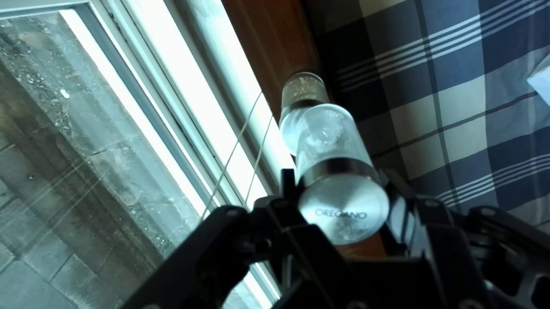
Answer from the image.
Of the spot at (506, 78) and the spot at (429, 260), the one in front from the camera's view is the spot at (429, 260).
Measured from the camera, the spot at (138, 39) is 32.1 centimeters away.
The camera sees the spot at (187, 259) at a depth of 9.4 centimeters.
